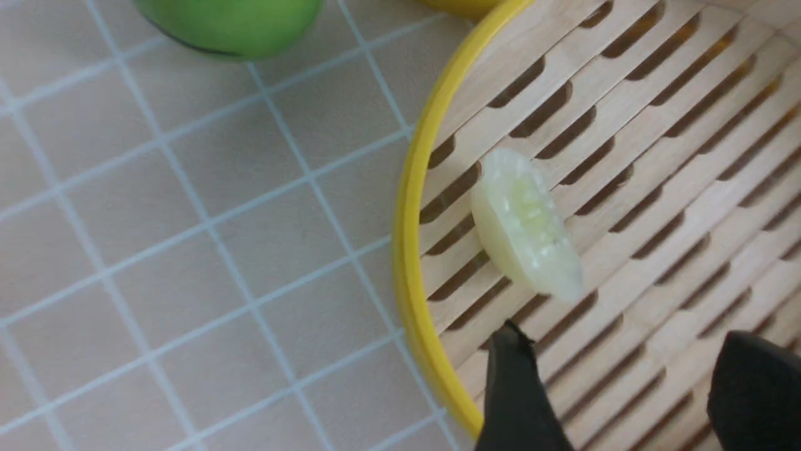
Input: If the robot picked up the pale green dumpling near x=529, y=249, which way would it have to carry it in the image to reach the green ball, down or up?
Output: Up.
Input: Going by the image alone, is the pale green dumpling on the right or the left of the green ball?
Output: Right.
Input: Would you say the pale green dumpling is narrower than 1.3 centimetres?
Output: No.
